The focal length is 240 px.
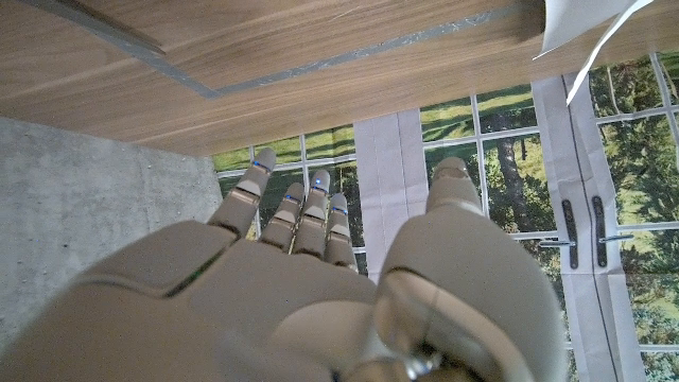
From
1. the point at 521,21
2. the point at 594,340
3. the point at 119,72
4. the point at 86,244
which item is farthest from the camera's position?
the point at 594,340

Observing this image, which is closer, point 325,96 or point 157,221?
point 325,96

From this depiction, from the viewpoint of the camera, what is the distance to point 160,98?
30.2cm

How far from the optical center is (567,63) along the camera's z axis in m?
0.431

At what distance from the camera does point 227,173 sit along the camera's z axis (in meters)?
0.594

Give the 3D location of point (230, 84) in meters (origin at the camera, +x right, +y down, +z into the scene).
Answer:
(-0.143, -0.134, 0.299)

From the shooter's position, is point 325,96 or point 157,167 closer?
point 325,96

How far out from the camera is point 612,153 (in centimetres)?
45.7

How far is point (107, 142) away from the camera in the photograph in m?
0.389

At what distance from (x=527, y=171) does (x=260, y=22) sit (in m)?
0.541

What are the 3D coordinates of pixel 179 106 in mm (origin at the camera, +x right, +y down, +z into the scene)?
(-230, -120, 331)

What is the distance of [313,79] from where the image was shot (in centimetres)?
32.3

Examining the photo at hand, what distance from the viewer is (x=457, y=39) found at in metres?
0.295

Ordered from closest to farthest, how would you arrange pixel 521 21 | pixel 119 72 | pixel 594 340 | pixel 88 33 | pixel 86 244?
pixel 88 33 < pixel 119 72 < pixel 521 21 < pixel 86 244 < pixel 594 340

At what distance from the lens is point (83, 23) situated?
0.174 m

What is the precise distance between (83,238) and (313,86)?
38.8 centimetres

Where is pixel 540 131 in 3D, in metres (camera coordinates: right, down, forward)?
(0.405, -0.130, 0.487)

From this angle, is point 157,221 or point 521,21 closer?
point 521,21

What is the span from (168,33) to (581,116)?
0.685 meters

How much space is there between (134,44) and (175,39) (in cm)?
3.1

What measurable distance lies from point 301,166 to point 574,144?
570 millimetres

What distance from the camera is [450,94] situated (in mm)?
480

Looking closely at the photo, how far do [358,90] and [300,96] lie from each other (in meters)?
0.093
